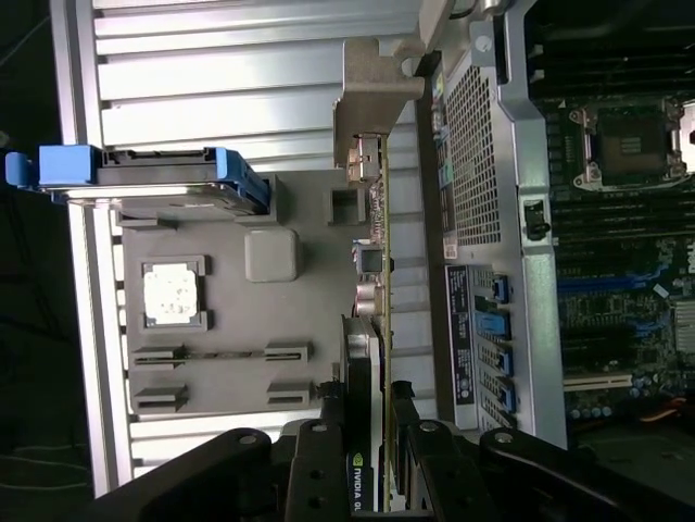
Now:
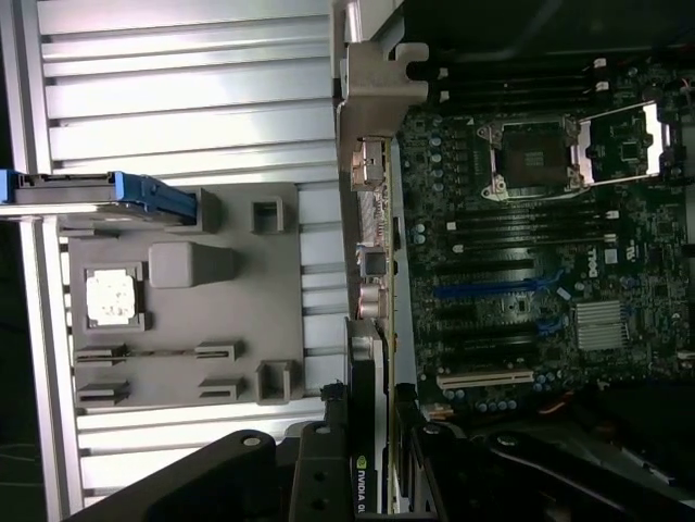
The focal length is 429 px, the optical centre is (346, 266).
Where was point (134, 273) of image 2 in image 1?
[195, 268]
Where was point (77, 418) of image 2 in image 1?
[130, 425]
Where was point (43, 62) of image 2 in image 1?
[96, 39]
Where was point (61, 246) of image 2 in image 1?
[114, 238]
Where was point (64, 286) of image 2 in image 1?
[117, 282]
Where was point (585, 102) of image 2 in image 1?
[688, 83]
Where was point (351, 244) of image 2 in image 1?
[432, 237]
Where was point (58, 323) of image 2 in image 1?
[110, 322]
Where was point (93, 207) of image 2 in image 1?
[184, 188]
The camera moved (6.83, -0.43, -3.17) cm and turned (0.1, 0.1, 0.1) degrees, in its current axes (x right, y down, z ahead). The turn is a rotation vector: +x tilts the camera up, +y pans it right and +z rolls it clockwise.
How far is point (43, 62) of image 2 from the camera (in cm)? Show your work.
In image 1: (96, 39)
Lens distortion: small
With the camera's turn undone = (96, 39) rotated by (-0.1, -0.1, -0.1) degrees = (95, 40)
Disparity in x = 95 - 43 = 52 px
Pixels from centre = 95 - 346 = -251 px
Depth = (focal length * move right - pixels from centre * move ahead) / disparity = (429 * 6.83 - (-251) * (-3.17)) / 52 = (2930.07 - 795.67) / 52 = 2134.4 / 52 = 41.0 cm
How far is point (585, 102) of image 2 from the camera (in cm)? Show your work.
In image 1: (688, 83)
Lens distortion: small
With the camera's turn undone = (688, 83) rotated by (-0.1, -0.1, -0.1) degrees = (686, 84)
Disparity in x = 686 - 585 = 101 px
Pixels from centre = 686 - 346 = 340 px
Depth = (focal length * move right - pixels from centre * move ahead) / disparity = (429 * 6.83 - 340 * (-3.17)) / 101 = (2930.07 - (-1077.8)) / 101 = 4007.87 / 101 = 39.7 cm
